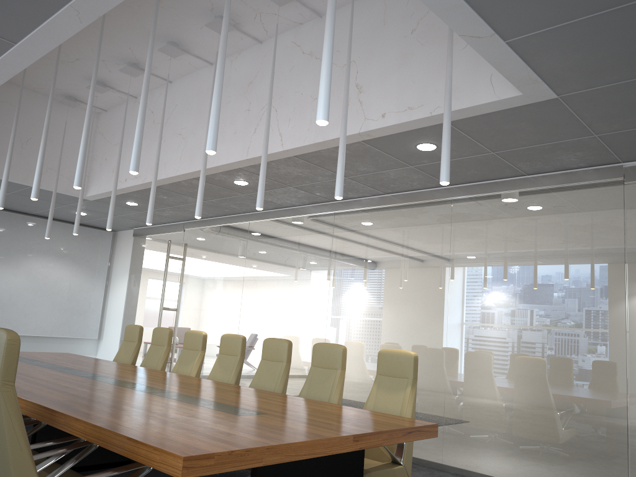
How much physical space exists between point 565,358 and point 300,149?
3624mm

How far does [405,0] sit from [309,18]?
1.29 meters

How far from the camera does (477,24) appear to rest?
137 inches

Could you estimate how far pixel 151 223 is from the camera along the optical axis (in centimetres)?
664

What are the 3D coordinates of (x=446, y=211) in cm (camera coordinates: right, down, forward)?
(167, -35, 714)

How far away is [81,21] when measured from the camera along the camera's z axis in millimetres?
3800

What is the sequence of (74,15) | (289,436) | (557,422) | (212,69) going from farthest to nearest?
(212,69) → (557,422) → (74,15) → (289,436)

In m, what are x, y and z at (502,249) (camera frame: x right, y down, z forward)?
(2.19, 0.14, 6.54)

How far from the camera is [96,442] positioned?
3.07m

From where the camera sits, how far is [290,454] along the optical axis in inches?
120

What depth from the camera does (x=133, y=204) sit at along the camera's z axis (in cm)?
975

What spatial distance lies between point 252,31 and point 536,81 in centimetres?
369

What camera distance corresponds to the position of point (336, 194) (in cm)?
462

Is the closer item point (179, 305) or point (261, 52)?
point (261, 52)

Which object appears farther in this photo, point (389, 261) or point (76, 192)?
point (76, 192)

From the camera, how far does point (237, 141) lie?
6.82 metres

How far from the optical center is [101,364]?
7.01 metres

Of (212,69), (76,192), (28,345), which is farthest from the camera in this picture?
(28,345)

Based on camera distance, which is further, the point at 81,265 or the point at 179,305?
the point at 81,265

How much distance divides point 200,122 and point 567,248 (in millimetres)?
4854

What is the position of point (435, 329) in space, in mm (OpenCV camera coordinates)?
(1478, 1149, 6955)

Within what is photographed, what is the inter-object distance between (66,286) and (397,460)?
9.71 meters

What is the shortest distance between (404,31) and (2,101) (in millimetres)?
6608
